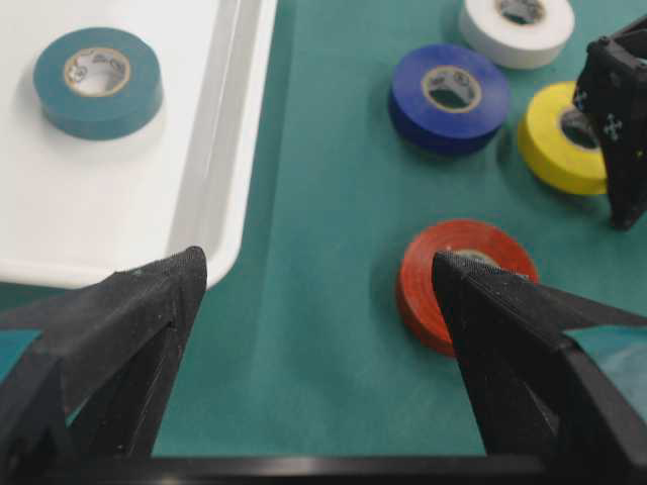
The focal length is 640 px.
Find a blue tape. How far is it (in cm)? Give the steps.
Location: (115, 115)
Edges: (34, 83), (161, 83)
Apparent size = 161 - 34 = 127 px
Real size ≈ 6.9 cm
Distance from the camera = focal length * real size / apparent size = 640 * 6.9 / 127 = 34.8 cm
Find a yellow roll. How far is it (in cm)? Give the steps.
Location: (571, 167)
Edges: (538, 93), (577, 194)
Apparent size = sqrt((577 - 538)^2 + (194 - 93)^2) = 108 px
Real size ≈ 6.8 cm
Distance from the camera = focal length * real size / apparent size = 640 * 6.8 / 108 = 40.3 cm
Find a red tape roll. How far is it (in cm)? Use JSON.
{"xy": [475, 239], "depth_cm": 34.5}
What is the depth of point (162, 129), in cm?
37.7
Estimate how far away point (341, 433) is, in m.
0.31
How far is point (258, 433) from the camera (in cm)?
30.3
